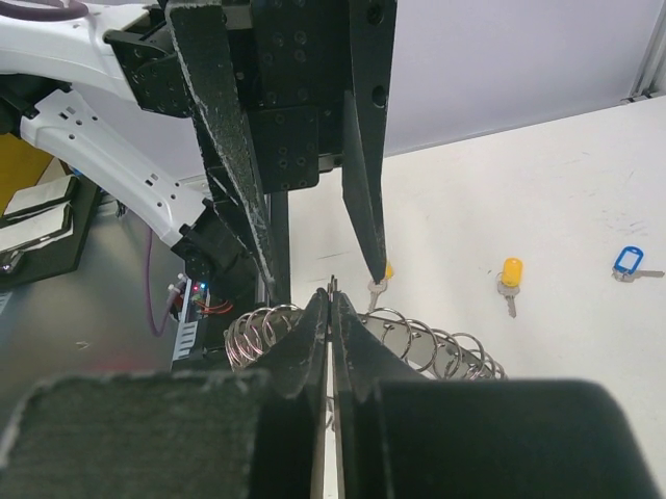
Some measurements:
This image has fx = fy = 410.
> How far away does pixel (x=154, y=246) sit from the point where this was shot?
70.6 cm
> Depth of pixel (x=646, y=329) minus depth of pixel (x=143, y=84)?
15.9 cm
> If I drew a straight line from pixel (x=645, y=37) to pixel (x=646, y=329), how long would it be?
54.1 cm
> Depth reading at pixel (x=483, y=311)?
49.9 cm
> Next: depth of pixel (x=645, y=37) minus depth of pixel (x=452, y=299).
16.4 cm
> Using depth, how far is pixel (x=483, y=311) from pixel (x=143, y=84)?
42.9 cm
> Pixel (x=538, y=351) is how far from the camera?
45.3 cm
